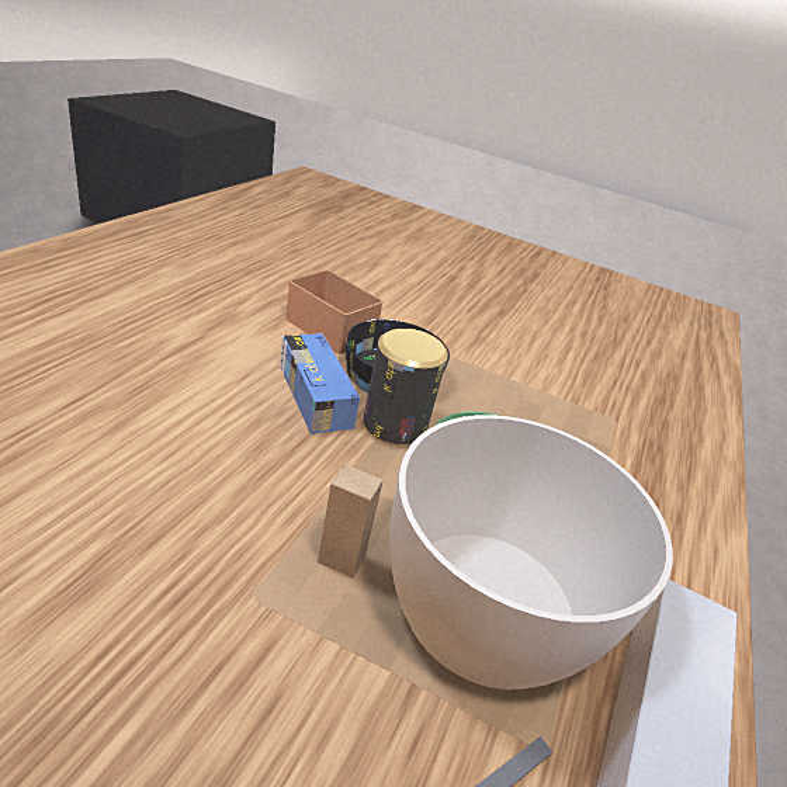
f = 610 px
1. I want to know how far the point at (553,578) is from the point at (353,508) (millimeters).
207 mm.
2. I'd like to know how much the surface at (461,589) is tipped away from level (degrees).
89°.
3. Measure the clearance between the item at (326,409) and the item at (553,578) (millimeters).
149 mm.
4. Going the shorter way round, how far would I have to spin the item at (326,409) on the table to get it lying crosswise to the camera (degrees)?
67°.
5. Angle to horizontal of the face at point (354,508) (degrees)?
90°.
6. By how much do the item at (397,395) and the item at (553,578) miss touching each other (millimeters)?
101 mm.
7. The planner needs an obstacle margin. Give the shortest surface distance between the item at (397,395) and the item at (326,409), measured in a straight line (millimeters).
11 mm.
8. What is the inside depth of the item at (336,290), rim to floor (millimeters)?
57 mm.
